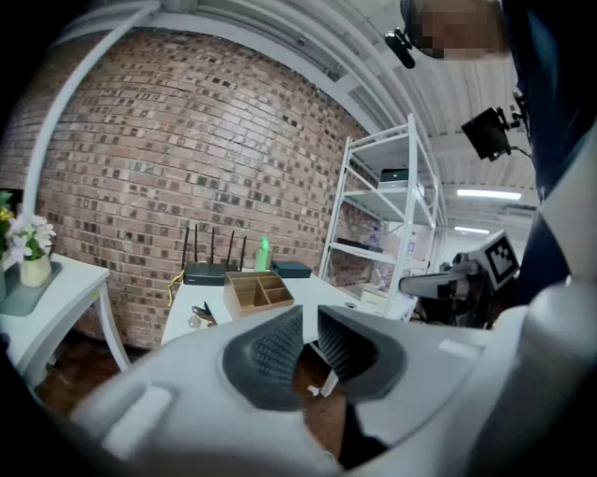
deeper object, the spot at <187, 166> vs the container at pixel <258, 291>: spot at <187, 166>
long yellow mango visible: No
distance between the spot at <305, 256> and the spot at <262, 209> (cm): 46.4
